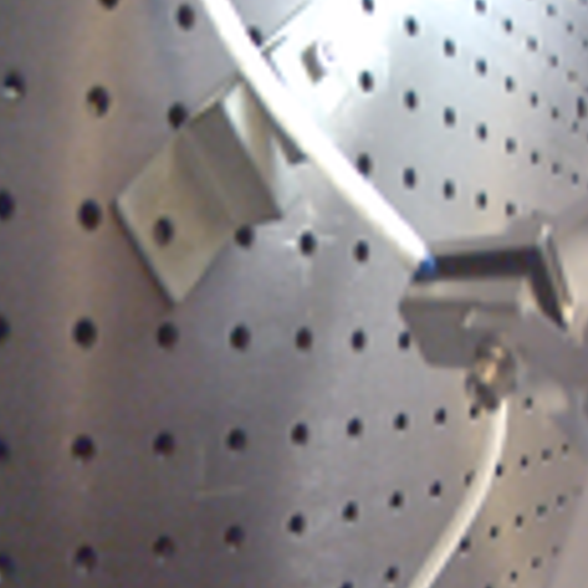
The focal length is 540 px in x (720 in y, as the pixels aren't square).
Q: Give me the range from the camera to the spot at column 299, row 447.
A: ~7.3 inches.
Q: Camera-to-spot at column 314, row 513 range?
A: ~7.5 inches.
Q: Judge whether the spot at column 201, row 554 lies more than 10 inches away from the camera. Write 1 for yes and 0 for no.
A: 0
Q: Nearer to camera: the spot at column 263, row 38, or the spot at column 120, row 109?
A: The spot at column 120, row 109.
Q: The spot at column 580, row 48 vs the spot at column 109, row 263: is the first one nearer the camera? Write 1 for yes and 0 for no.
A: 0
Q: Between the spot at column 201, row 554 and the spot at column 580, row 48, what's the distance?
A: ~12.7 inches.
